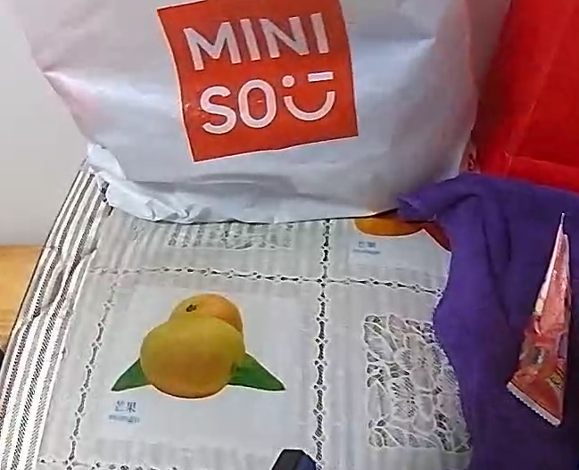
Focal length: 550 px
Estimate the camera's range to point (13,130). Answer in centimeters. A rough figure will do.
48cm
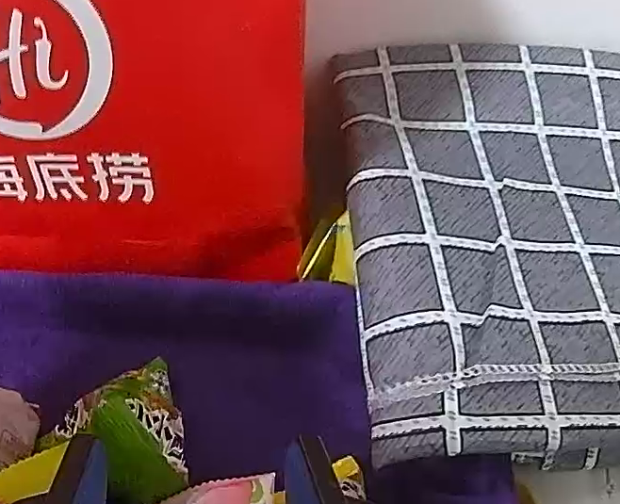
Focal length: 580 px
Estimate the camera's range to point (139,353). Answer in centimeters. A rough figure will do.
27cm
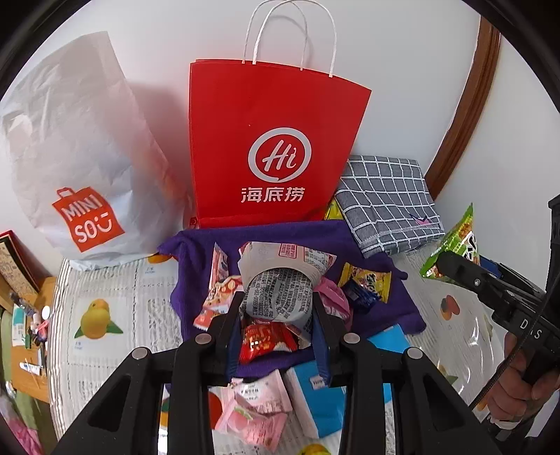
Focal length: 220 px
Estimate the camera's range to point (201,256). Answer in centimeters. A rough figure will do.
30cm
